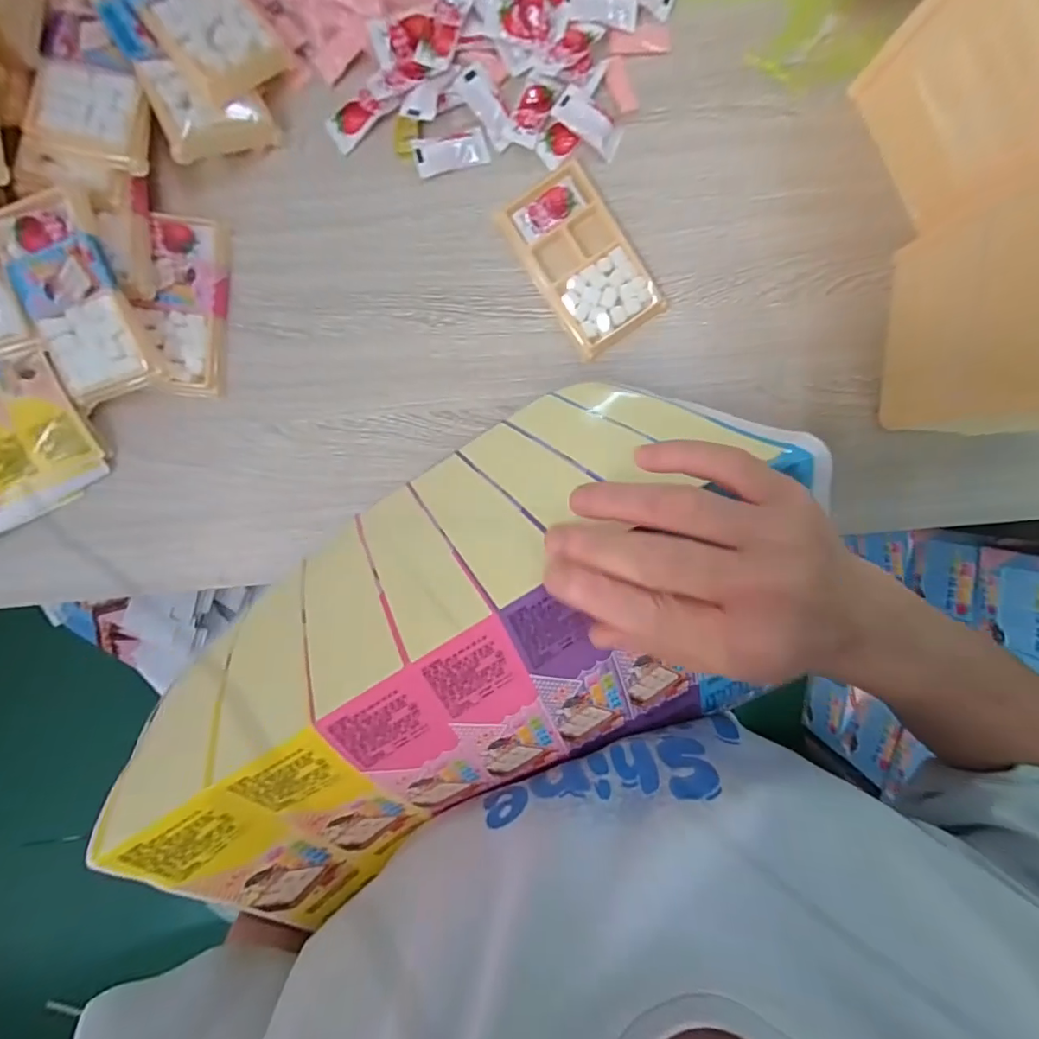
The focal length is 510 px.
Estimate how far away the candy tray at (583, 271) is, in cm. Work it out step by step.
Edge pixels: (534, 187), (630, 331)
True size ≈ 13.5 cm
Size in pixels = √((630 − 534)² + (331 − 187)²) = 173 px
Depth = focal length × true size / size in pixels = 510 × 13.5 / 173 = 39.8 cm
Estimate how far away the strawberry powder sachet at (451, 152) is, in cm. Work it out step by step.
Edge pixels: (414, 161), (487, 143)
True size ≈ 5.8 cm
Size in pixels = √((487 − 414)² + (161 − 143)²) = 75 px
Depth = focal length × true size / size in pixels = 510 × 5.8 / 75 = 39.4 cm
